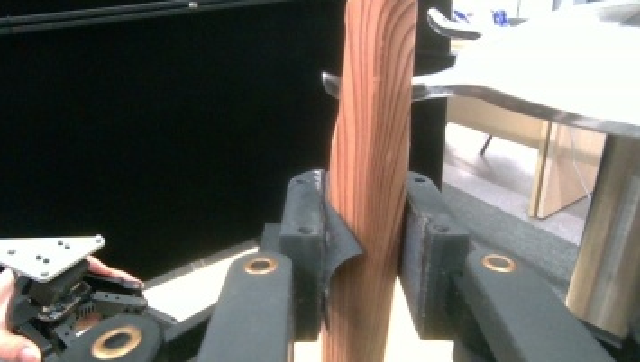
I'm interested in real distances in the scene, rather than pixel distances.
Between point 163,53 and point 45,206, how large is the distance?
54.9 centimetres

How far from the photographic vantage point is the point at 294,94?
4.598 ft

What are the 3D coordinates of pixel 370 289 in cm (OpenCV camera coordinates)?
(1.2, 2.6, 9.3)

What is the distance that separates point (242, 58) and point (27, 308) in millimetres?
1052

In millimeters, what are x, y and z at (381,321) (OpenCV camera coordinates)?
(15, 35, 98)

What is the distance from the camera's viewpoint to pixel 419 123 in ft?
5.074

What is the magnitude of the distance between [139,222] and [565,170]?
5.937ft

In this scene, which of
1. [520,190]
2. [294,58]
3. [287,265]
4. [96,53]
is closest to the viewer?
[287,265]

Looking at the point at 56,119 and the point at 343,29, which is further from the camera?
the point at 343,29

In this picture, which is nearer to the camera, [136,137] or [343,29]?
[136,137]

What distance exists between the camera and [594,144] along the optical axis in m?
1.592

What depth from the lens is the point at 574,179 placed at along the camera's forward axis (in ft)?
6.127

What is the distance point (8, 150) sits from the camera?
102.5 centimetres

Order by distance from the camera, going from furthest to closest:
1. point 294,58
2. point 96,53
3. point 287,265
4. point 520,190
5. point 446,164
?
point 446,164
point 520,190
point 294,58
point 96,53
point 287,265

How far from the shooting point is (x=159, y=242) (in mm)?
1315

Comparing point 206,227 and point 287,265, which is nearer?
point 287,265

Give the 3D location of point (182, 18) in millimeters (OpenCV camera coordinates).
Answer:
(-396, -470, 1127)

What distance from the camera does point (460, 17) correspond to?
193.0cm

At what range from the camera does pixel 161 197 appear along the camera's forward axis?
49.91 inches

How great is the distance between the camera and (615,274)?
0.091 metres

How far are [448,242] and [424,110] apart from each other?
1.533 m

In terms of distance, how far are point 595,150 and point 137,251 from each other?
179.1 cm

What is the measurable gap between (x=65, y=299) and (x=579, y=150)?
6.160 ft
